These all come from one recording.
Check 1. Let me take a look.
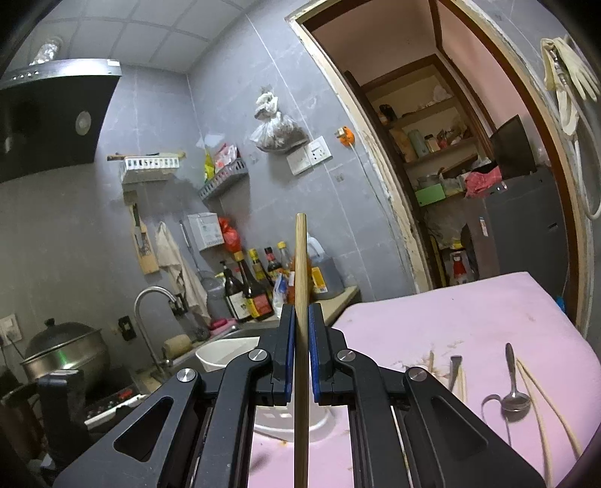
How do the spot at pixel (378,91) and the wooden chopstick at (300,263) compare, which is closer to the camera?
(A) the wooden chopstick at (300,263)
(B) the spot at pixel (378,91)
(A) the wooden chopstick at (300,263)
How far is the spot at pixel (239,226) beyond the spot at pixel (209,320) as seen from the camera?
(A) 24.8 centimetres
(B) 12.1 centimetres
(A) 24.8 centimetres
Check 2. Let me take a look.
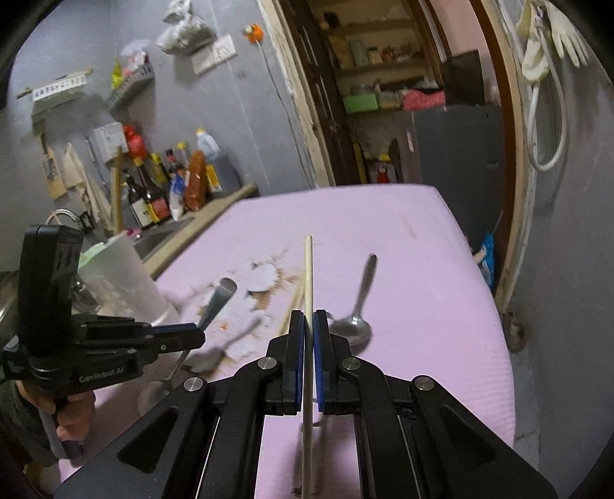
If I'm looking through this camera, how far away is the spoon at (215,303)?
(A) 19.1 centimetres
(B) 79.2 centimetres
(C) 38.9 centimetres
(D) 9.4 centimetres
(A) 19.1 centimetres
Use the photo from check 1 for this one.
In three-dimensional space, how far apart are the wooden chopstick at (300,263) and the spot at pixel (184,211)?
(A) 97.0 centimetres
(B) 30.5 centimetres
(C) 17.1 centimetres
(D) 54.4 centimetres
(A) 97.0 centimetres
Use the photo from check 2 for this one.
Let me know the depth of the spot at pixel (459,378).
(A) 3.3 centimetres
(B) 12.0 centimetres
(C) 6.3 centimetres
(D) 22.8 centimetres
(B) 12.0 centimetres
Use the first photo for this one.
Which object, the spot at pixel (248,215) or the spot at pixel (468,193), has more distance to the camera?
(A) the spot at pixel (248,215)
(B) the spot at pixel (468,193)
(B) the spot at pixel (468,193)
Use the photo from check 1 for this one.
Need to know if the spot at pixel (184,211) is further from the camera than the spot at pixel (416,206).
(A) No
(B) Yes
(A) No
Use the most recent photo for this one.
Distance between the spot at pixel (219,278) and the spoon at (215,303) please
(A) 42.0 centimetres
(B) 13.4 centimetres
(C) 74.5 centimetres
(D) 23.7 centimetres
(B) 13.4 centimetres
